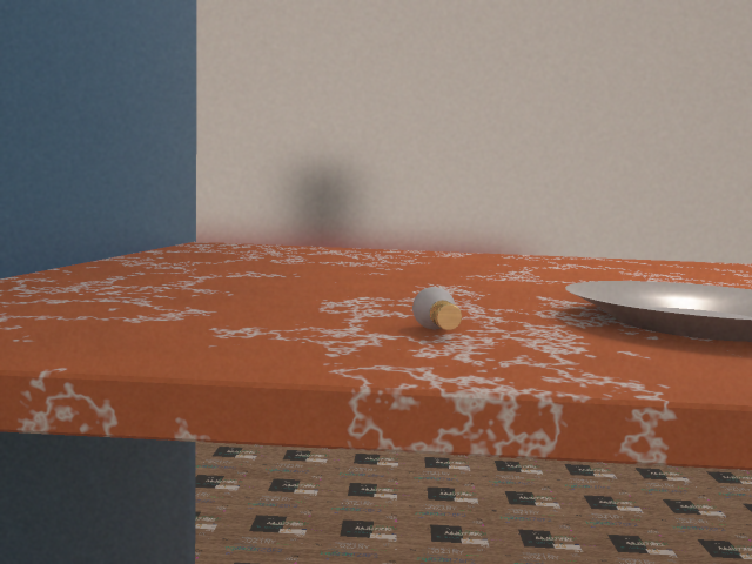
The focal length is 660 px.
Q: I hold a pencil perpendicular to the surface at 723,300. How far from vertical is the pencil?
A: about 24°
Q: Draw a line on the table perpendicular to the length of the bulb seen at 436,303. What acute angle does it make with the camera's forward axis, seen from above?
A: about 79°
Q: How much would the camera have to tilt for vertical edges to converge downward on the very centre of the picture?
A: about 83°
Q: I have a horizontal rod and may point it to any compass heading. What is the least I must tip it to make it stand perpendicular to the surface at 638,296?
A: about 67°
